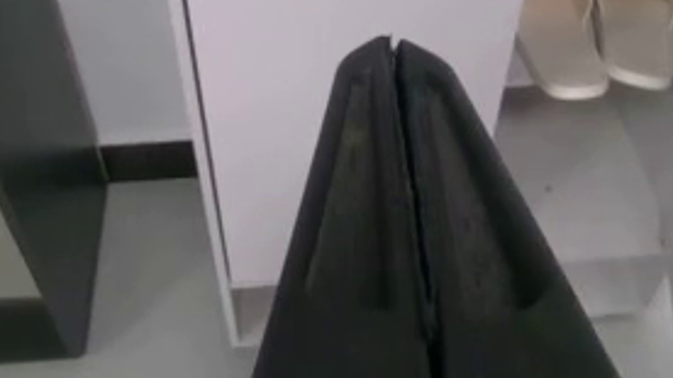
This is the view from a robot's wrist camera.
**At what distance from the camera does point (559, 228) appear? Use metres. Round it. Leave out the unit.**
0.90

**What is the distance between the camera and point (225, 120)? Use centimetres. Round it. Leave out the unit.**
66

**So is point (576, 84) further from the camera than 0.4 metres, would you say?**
Yes

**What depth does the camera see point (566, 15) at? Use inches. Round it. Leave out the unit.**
31

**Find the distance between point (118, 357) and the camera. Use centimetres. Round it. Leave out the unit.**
95

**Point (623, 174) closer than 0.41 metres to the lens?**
No

